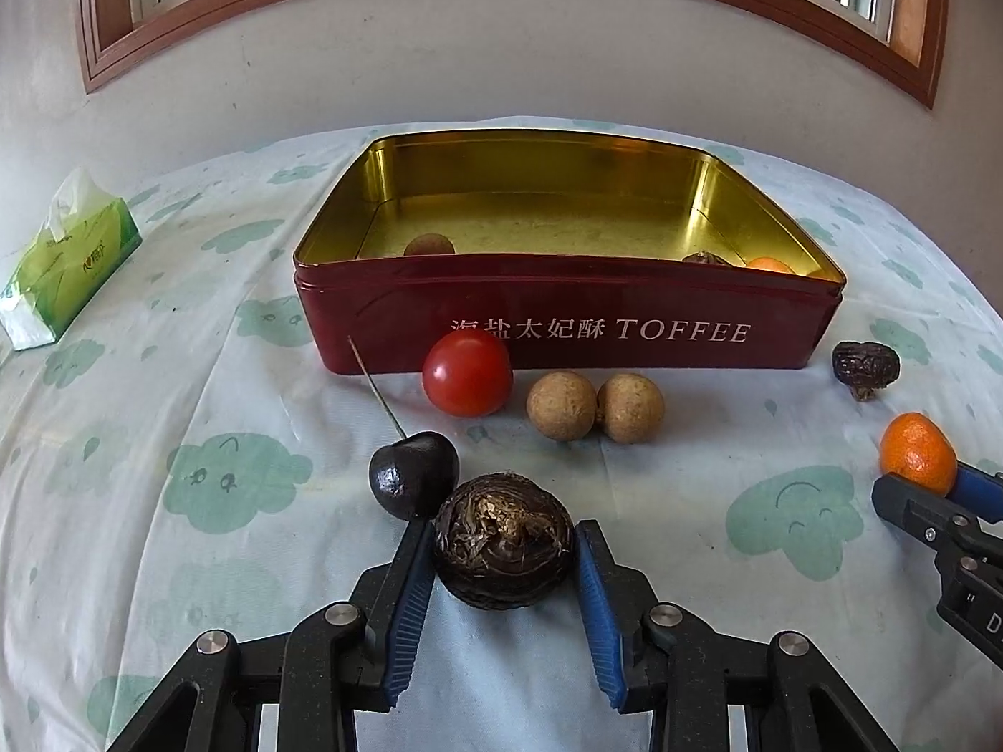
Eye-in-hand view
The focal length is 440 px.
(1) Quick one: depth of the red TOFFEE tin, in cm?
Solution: 15.5 cm.
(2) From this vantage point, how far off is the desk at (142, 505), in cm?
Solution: 12.9 cm.
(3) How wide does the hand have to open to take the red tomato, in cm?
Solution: 3.0 cm.
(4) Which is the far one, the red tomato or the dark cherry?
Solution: The red tomato.
